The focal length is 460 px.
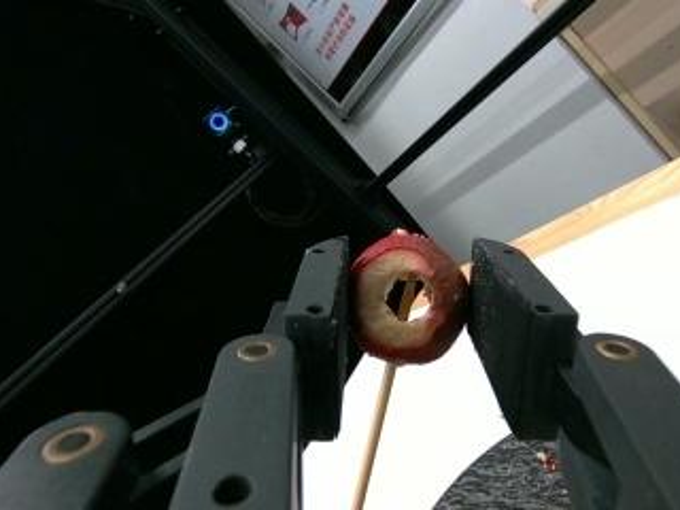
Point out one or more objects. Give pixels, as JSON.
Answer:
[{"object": "red ring-shaped slice", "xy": [434, 309]}]

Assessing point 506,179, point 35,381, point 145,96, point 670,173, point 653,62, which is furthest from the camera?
point 506,179

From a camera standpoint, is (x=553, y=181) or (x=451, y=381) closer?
(x=451, y=381)

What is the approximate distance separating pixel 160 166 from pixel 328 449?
1.170 m

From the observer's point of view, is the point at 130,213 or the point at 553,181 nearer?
the point at 130,213

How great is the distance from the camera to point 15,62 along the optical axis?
131.4 cm

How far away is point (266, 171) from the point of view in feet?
5.191

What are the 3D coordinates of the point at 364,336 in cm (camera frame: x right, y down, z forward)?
(0.6, 1.8, 10.2)

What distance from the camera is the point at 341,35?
1597mm

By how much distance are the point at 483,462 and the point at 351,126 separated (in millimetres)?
1663

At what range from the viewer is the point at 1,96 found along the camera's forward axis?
1268mm

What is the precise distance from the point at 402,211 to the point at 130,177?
0.893 metres

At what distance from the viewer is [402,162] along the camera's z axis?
1.431 m

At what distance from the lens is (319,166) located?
1.548 m

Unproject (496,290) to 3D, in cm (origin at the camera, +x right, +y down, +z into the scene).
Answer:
(3.0, 0.7, 8.7)

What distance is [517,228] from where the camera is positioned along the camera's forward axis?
1.690 meters

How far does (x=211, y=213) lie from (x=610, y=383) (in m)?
1.446

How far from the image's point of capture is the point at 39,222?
122.5 centimetres
